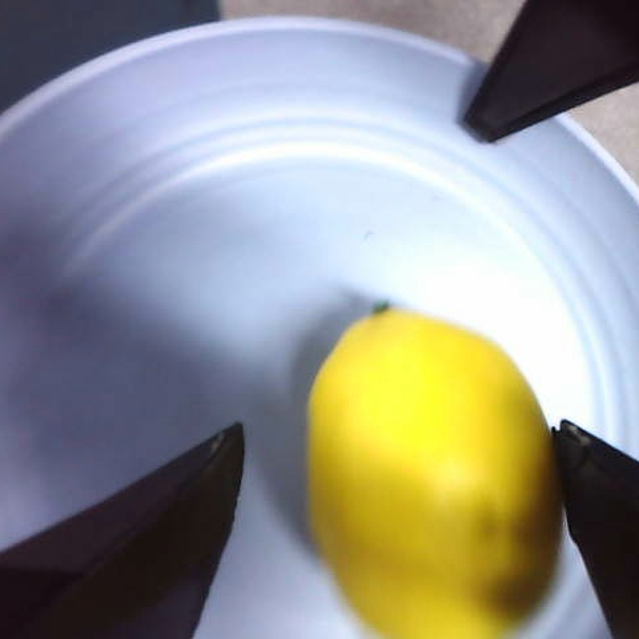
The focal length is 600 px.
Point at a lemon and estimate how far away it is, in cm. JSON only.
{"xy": [434, 495], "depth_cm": 11.3}
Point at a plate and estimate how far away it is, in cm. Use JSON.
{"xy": [207, 199], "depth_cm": 19.3}
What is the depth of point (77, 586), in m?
0.072
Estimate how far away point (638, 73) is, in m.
0.126
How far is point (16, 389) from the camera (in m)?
0.154
